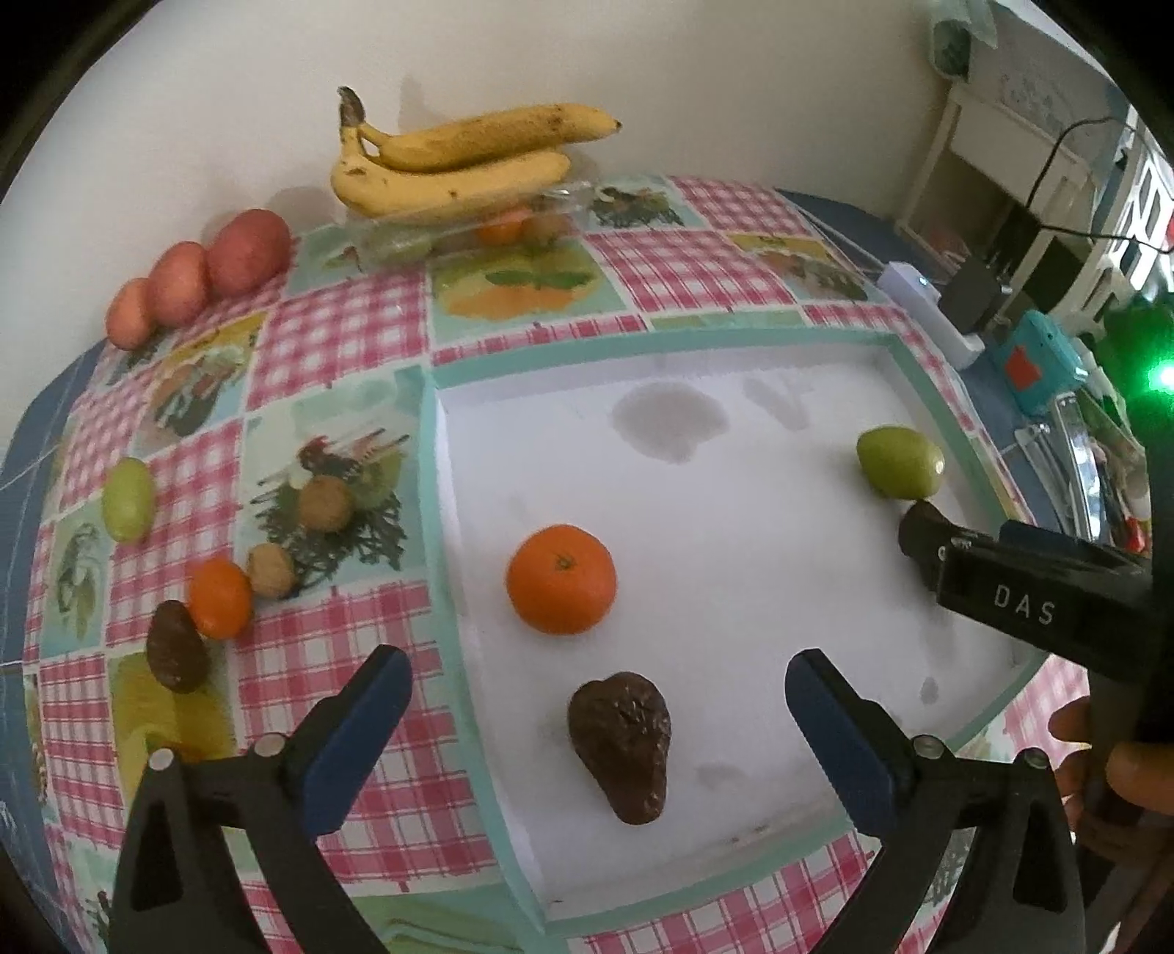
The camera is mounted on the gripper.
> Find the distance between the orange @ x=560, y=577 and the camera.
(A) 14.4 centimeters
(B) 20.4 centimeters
A
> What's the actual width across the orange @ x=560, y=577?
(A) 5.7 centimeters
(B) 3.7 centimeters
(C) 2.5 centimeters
B
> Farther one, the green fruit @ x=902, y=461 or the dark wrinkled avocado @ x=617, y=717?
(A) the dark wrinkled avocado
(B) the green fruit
B
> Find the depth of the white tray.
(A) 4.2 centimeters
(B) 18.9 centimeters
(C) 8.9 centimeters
B
